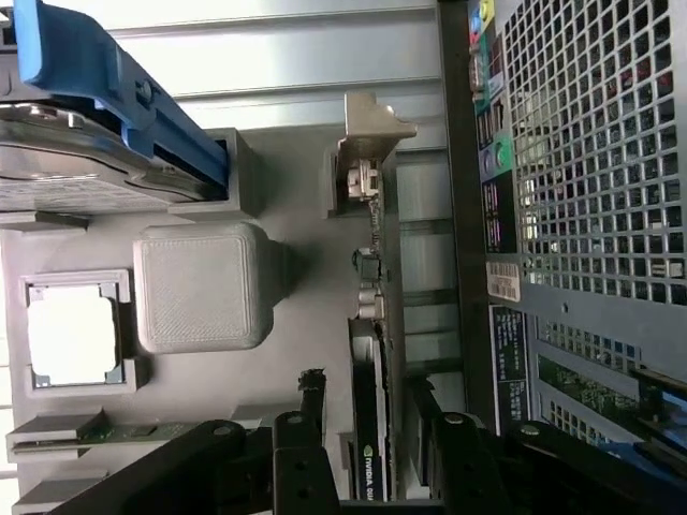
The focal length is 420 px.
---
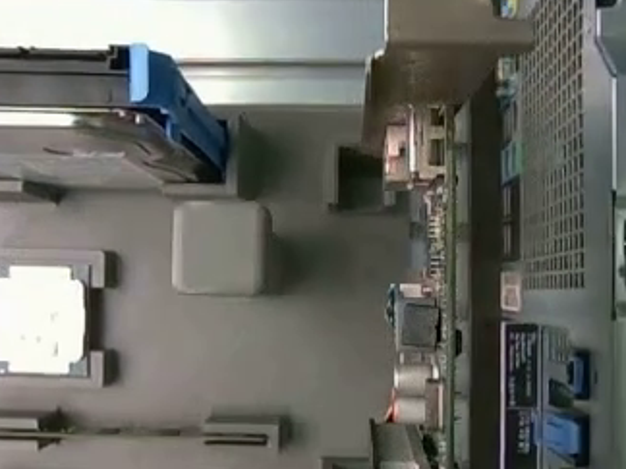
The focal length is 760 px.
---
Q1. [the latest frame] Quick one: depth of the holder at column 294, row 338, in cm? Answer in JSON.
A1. {"estimate_cm": 37.2}

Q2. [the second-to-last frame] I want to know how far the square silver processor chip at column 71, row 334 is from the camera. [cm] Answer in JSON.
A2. {"estimate_cm": 21.7}

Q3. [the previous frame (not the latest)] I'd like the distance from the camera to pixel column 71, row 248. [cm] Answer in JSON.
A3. {"estimate_cm": 23.1}

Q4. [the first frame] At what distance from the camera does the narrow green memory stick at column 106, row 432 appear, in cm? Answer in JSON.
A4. {"estimate_cm": 22.0}

